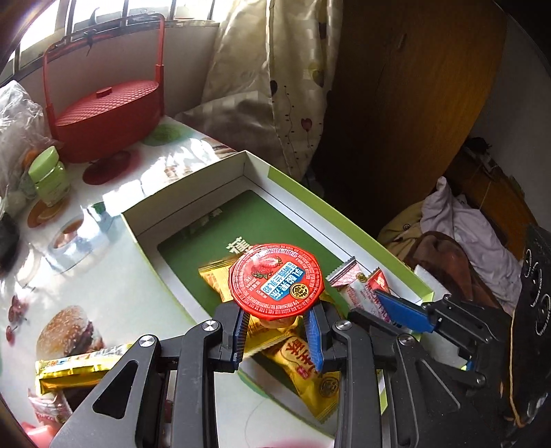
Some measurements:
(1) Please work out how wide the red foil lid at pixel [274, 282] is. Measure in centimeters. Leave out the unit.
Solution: 4.6
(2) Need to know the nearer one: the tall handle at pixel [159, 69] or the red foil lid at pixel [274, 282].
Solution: red foil lid
